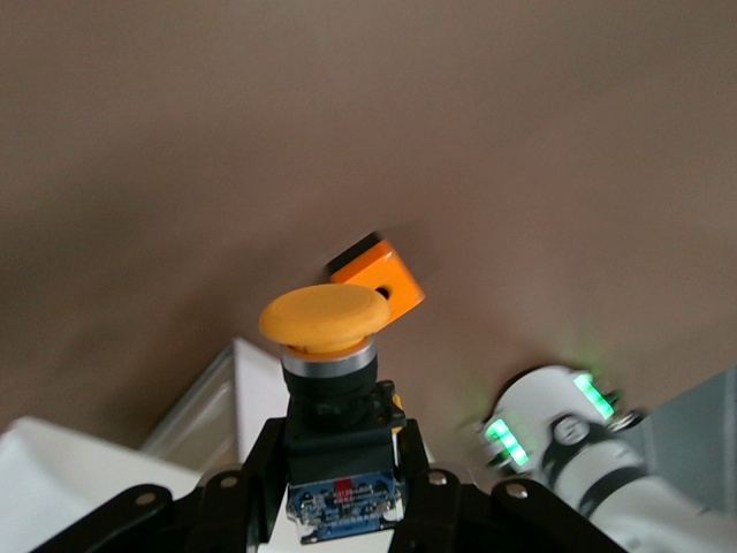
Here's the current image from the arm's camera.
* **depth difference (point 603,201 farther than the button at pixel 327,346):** 45.7 cm
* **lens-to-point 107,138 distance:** 41.1 cm
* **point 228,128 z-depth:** 43.3 cm
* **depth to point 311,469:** 13.2 cm
